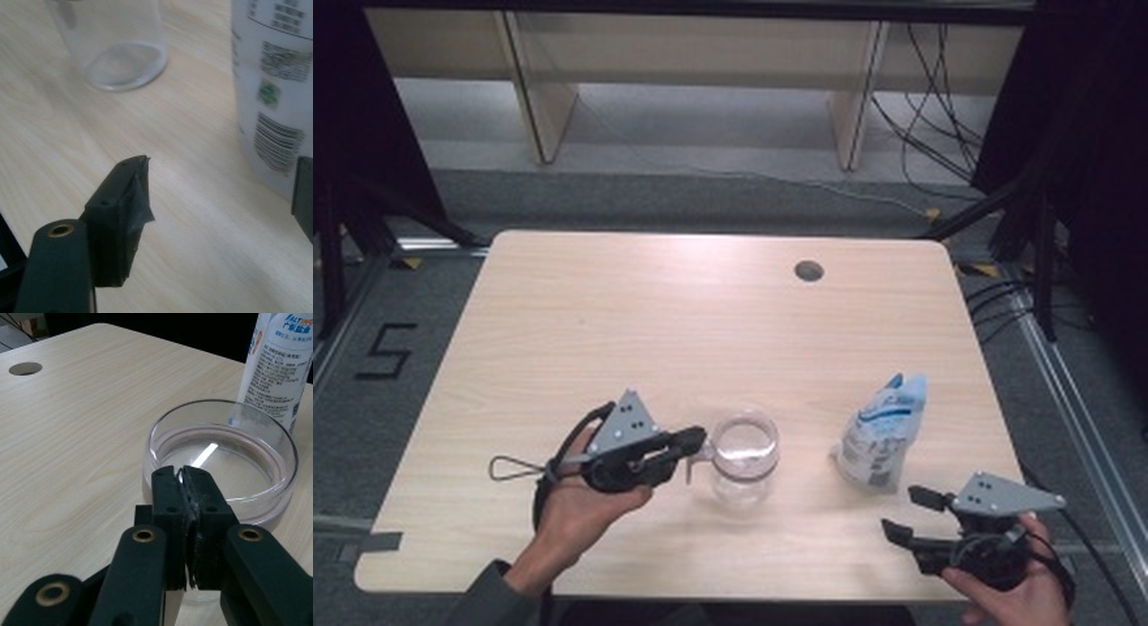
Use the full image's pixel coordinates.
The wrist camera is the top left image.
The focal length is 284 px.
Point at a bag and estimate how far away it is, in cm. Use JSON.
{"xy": [304, 78], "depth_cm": 11.7}
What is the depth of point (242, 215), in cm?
15.8
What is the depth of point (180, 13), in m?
0.300
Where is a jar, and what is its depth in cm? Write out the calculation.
Position in the image: (114, 39)
Edge pixels: (66, 46), (165, 46)
Apparent span = 165 - 66 = 99 px
Actual span ~ 7.4 cm
Depth = focal length * actual span / apparent span = 284 * 7.4 / 99 = 21.2 cm
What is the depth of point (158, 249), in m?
0.151
